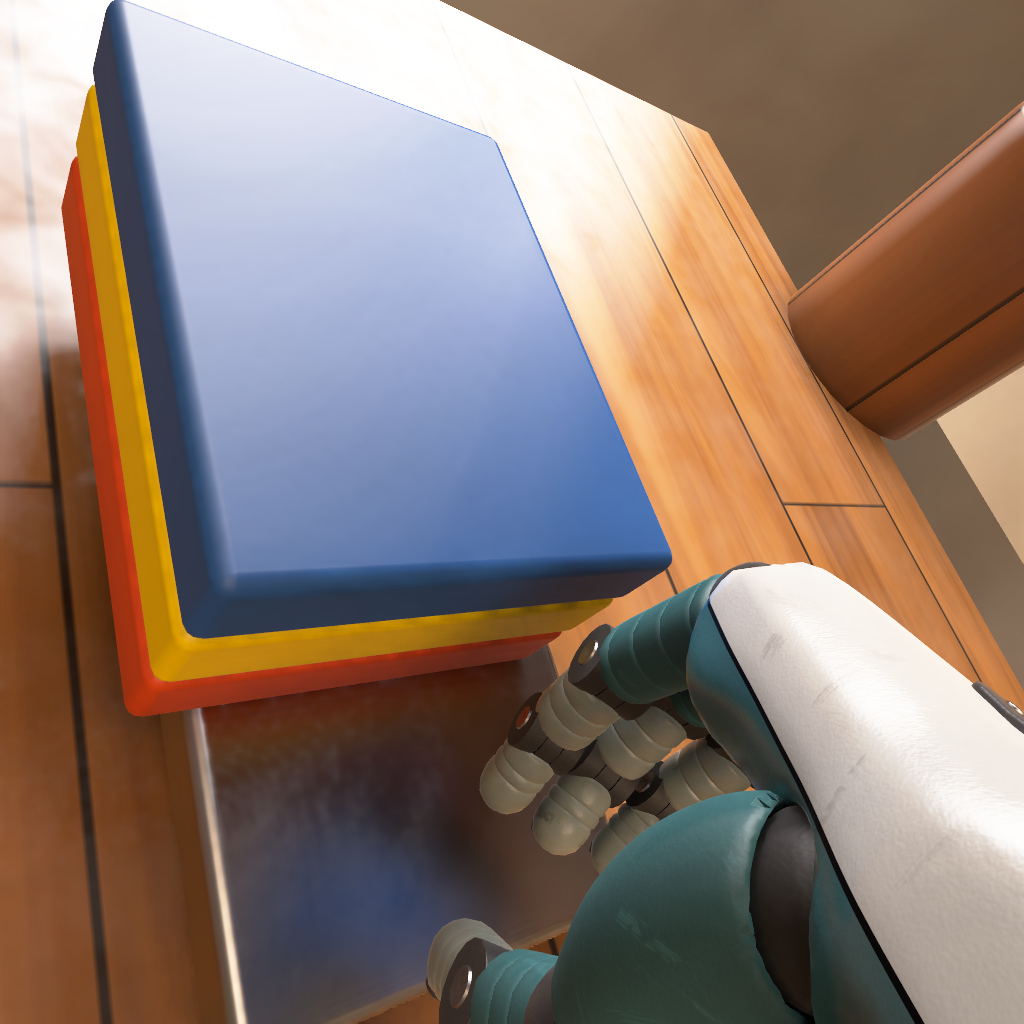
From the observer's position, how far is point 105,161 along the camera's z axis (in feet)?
0.65

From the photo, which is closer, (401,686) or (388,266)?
(388,266)

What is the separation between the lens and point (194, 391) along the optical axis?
14.9cm

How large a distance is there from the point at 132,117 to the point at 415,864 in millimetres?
189

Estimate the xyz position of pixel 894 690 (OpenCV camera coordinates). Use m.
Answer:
(0.046, 0.021, 0.096)

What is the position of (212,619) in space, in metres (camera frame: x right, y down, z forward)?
(-0.053, 0.019, 0.141)

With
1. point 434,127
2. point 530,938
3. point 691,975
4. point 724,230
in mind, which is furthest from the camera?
point 724,230

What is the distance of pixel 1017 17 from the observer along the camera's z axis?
141.0 centimetres

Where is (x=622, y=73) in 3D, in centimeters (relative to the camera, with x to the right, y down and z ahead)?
(17.5, -69.5, 126.1)

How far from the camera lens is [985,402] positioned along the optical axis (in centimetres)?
67.9

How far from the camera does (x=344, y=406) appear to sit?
16.8 centimetres

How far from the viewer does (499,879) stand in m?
0.21

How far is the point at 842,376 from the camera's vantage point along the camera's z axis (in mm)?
556

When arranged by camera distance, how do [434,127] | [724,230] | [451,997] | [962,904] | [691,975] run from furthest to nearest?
[724,230] → [434,127] → [451,997] → [691,975] → [962,904]

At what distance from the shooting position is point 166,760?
0.20 meters

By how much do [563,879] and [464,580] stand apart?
11.0 cm

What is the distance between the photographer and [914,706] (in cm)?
9.2

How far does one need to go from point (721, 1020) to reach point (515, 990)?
0.05m

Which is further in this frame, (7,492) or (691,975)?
(7,492)

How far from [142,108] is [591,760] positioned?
7.17 inches

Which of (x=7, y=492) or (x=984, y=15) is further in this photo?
(x=984, y=15)

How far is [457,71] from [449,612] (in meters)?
0.42

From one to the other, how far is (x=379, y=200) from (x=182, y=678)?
13.0 centimetres
